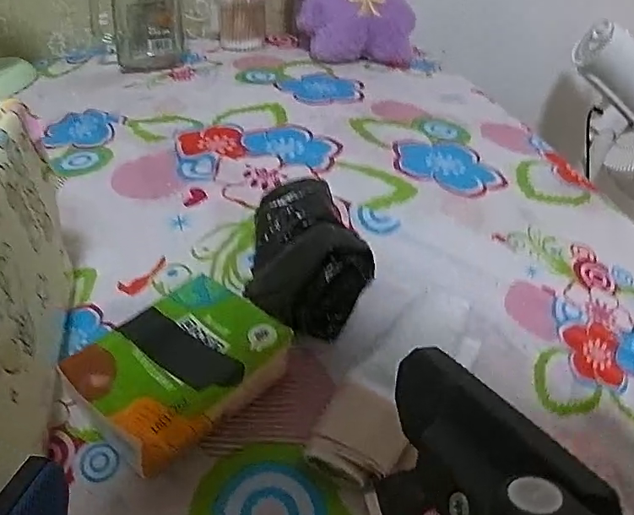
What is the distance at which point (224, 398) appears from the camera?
0.540ft

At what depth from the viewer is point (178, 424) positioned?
6.13 inches

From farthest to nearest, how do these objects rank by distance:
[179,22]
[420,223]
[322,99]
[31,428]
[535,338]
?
[179,22]
[322,99]
[420,223]
[535,338]
[31,428]

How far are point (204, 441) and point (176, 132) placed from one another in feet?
0.893

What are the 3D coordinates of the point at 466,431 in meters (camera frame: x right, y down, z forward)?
(0.023, 0.026, 0.074)

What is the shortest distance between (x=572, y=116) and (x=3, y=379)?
0.955 m

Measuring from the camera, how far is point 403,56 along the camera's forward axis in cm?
56.2

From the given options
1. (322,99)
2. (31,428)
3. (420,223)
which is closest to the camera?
(31,428)

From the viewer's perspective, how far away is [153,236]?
0.884ft

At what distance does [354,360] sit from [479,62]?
68.9 cm

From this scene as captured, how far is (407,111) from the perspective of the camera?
44.1cm

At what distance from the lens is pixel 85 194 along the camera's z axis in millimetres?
304

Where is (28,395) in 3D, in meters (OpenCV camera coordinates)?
(-0.090, 0.042, 0.141)

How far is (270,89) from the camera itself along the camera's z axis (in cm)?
46.9

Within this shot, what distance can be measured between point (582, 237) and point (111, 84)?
0.452 m

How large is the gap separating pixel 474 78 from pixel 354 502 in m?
0.750

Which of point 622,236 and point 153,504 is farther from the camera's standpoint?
point 622,236

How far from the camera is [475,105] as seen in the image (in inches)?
18.70

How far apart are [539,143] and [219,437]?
14.81 inches

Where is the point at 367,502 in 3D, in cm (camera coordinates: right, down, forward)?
(1.7, 7.9, 15.5)

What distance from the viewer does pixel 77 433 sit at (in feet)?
0.554

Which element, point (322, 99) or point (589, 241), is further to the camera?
point (322, 99)

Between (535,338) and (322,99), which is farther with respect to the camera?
(322,99)
